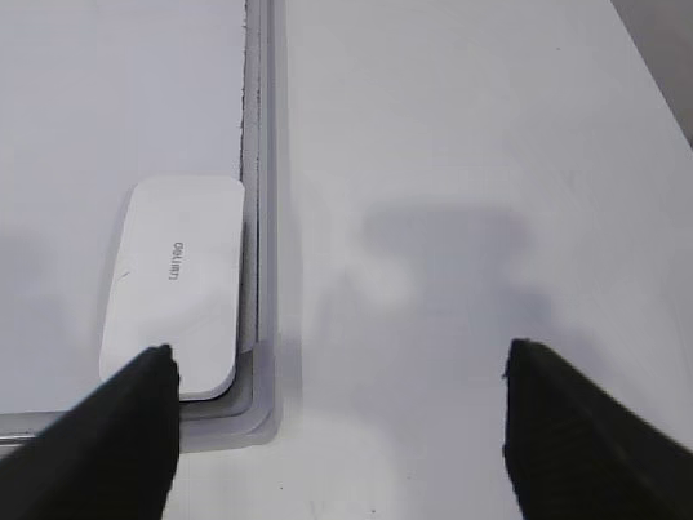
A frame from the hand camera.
Is the eraser at pixel <178, 280> or is the point at <358, 52> the farther one from the camera?

point at <358, 52>

Find the depth of the point at <608, 337>. Give it in millimetres.

344

Say the depth of the point at <227, 358>. Give it in millimetres.

289

What distance separates the point at <278, 474> from the camera (millimetres)?

298

Which is the more faraway one, the point at <278, 133> or the point at <642, 511>?

point at <278, 133>

Between the eraser at pixel <178, 280> and the point at <278, 133>, what's the distance (millimetres)?

158

Can you tell how far the point at <287, 381> is from the camera (millimetres)?

324

Between the point at <227, 358> and the point at <642, 511>, what's the distance (millimetres)?

233

